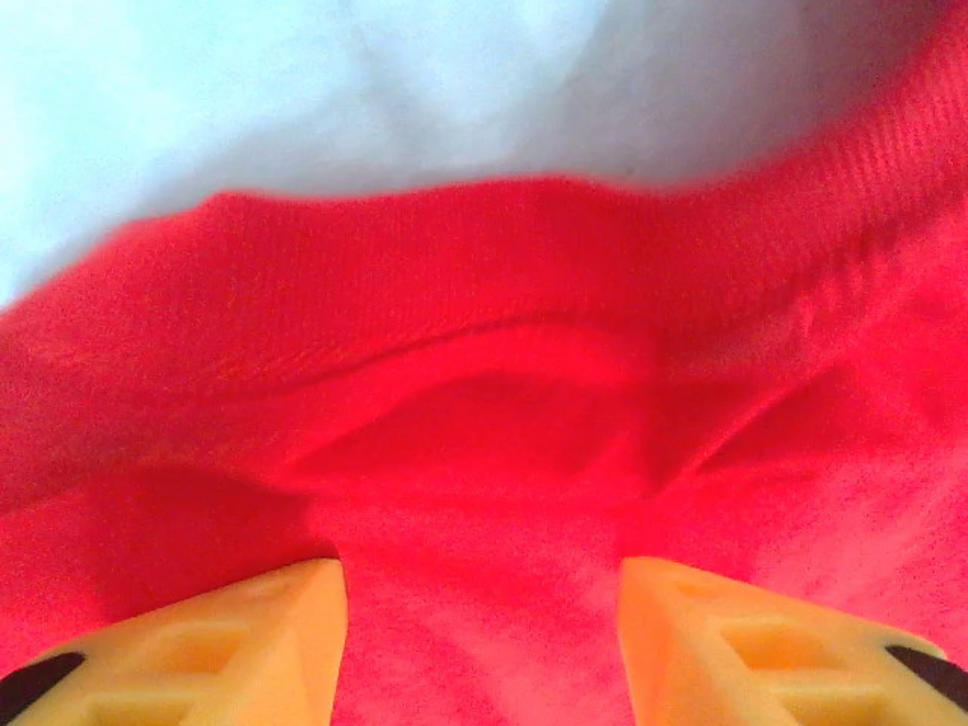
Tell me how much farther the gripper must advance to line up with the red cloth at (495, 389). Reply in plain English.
The gripper's remaining advance to be level with the red cloth is 0.7 centimeters.
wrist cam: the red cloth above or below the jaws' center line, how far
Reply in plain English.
The up/down offset of the red cloth from the tool axis, in the gripper's frame, is 3.2 centimeters up.
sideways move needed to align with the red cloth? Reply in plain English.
Centering the tool tip on the red cloth calls for a sideways translation of 0.2 centimeters to the right.
